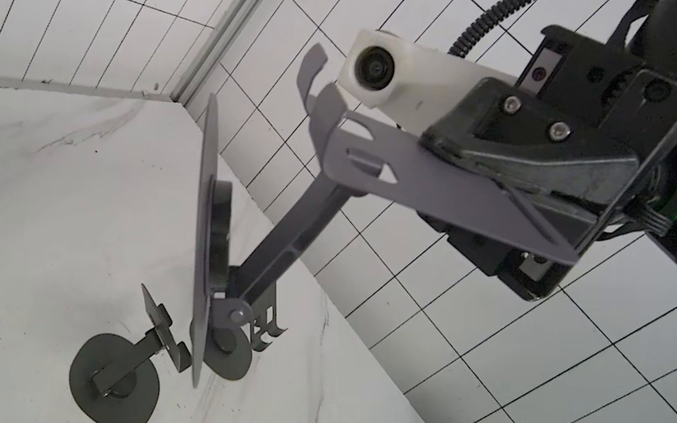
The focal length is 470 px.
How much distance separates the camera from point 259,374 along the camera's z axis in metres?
0.544

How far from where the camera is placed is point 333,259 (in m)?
0.803

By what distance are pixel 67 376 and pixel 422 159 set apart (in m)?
0.347

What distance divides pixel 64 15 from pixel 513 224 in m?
0.603

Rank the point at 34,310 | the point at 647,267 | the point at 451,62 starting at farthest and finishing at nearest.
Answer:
the point at 647,267 → the point at 34,310 → the point at 451,62

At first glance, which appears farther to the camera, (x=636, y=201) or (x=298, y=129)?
(x=298, y=129)

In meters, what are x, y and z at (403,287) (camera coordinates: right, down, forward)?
(0.091, 0.107, 0.774)

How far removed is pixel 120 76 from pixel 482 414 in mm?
726

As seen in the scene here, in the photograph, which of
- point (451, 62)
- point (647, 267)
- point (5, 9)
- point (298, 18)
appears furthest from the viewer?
point (298, 18)

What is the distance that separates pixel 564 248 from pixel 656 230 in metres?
0.095

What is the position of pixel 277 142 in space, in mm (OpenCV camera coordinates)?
(-108, -111, 808)

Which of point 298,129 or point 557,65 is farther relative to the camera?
point 298,129

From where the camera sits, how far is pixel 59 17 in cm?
53.5

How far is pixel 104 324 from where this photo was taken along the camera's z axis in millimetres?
416

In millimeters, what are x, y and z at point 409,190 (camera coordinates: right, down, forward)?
(18, -6, 140)

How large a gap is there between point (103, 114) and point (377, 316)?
0.512 meters

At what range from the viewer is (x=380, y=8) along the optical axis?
73.1 centimetres

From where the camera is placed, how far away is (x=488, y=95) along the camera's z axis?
211mm

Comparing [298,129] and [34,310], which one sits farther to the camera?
[298,129]

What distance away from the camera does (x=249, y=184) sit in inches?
32.89

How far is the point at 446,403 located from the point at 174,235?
0.473 metres

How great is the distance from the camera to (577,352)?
28.05 inches

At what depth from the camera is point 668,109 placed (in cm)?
19.7
